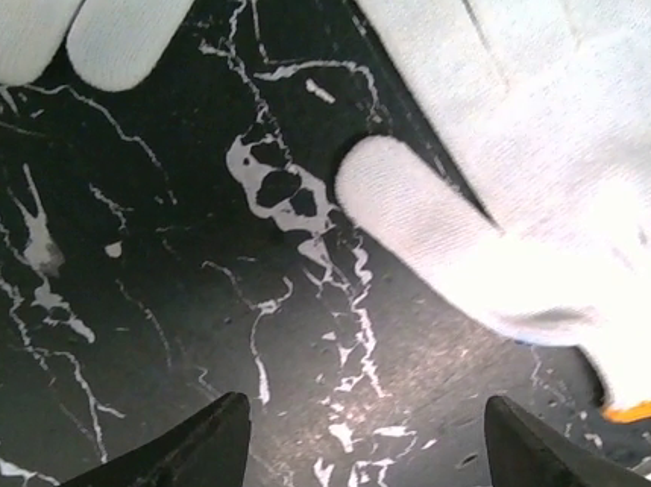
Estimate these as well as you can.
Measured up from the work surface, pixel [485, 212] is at 0 inches.
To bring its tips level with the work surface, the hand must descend 3 inches.
